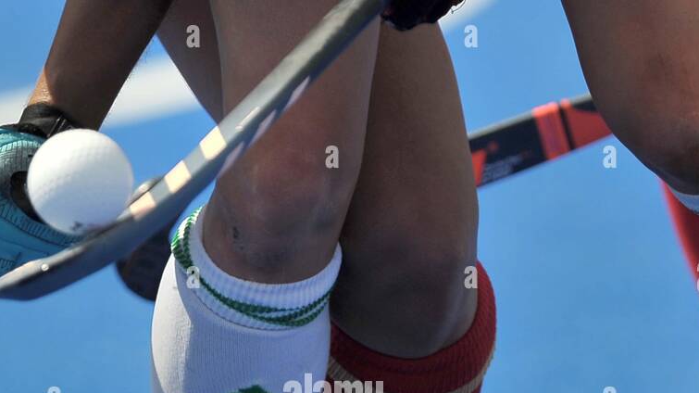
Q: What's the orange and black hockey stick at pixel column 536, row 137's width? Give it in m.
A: The breadth of the orange and black hockey stick at pixel column 536, row 137 is about 0.04 m.
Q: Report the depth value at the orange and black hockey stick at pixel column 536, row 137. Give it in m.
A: The distance from the camera to the orange and black hockey stick at pixel column 536, row 137 is 2.11 m.
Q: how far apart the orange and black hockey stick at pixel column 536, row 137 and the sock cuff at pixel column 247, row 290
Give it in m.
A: The distance of the orange and black hockey stick at pixel column 536, row 137 from the sock cuff at pixel column 247, row 290 is about 0.52 m.
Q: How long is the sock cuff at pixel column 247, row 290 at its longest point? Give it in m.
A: The longest visible dimension of the sock cuff at pixel column 247, row 290 is 0.11 m.
